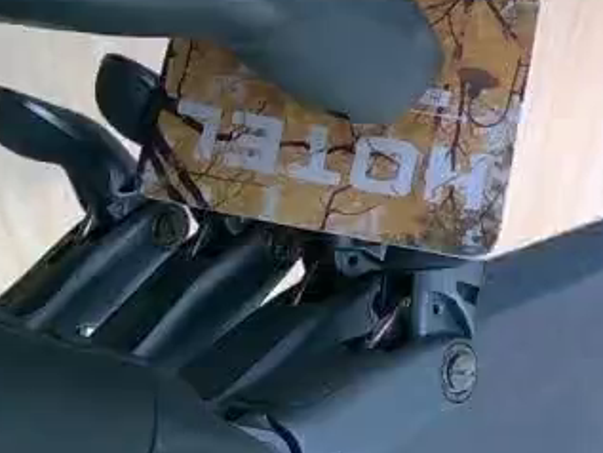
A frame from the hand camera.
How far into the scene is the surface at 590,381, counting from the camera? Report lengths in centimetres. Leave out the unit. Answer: 226.9
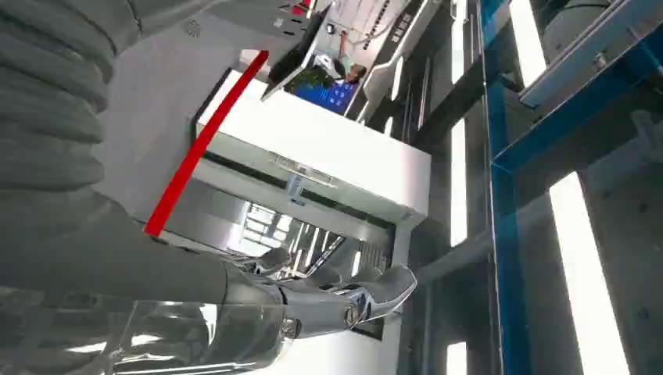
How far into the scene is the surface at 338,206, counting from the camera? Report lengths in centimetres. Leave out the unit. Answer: 422.0
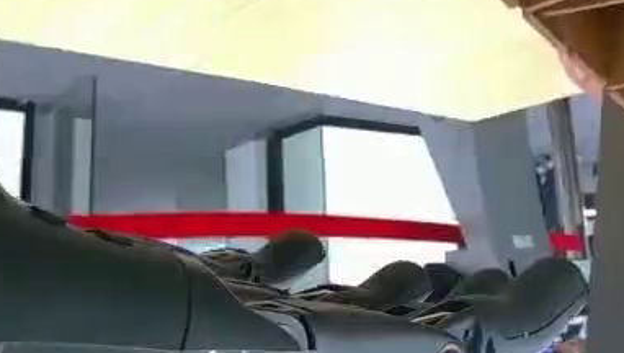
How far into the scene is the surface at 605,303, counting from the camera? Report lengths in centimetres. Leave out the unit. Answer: 34.4
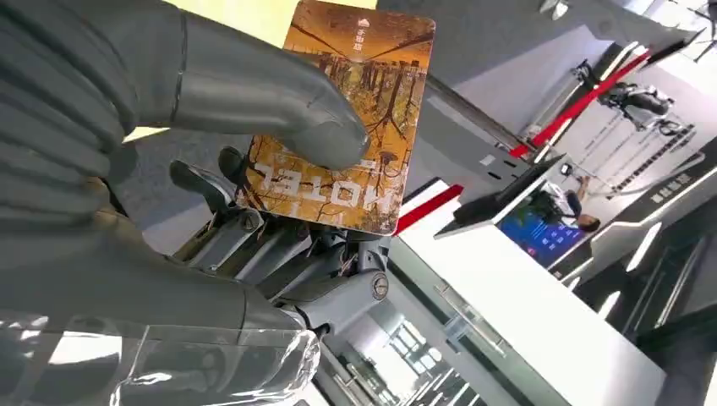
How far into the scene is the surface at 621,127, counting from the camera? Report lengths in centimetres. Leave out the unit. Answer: 550.7
